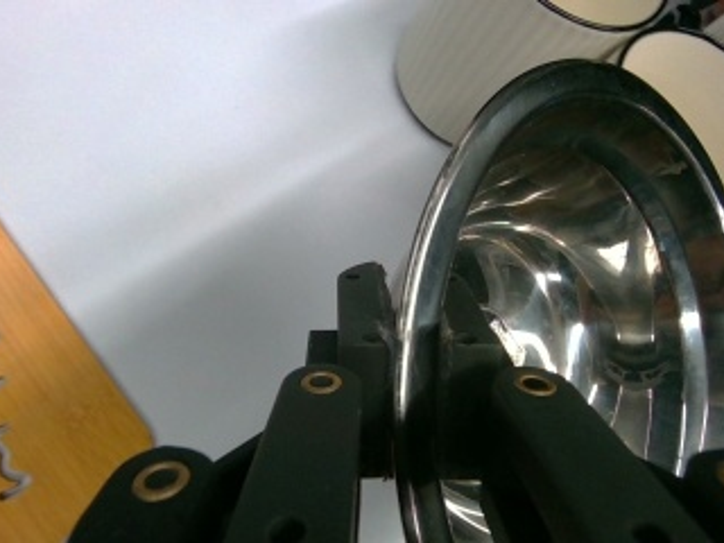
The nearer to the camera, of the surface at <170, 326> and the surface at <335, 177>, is the surface at <170, 326>.
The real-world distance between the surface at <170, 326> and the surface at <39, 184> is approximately 81 millimeters.
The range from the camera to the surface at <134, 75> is 224 millimeters.
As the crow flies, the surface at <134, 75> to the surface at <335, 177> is 104 millimeters.
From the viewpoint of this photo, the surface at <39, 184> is 199 millimeters away.
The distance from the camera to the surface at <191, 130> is 224 millimeters.
